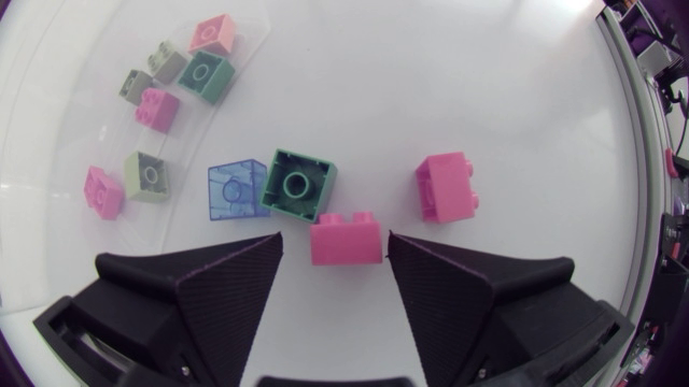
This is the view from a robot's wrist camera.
Query: Suppose the translucent blue brick @ <238, 190> and the pink brick @ <350, 230> swapped spots. In the image, which side of the translucent blue brick @ <238, 190> would the pink brick @ <350, 230> then be on: right or left?
Result: left
Query: To nest the translucent blue brick @ <238, 190> onto the pink brick @ <350, 230>, which horizontal direction must the translucent blue brick @ <238, 190> move as the camera sees it: left or right?
Result: right
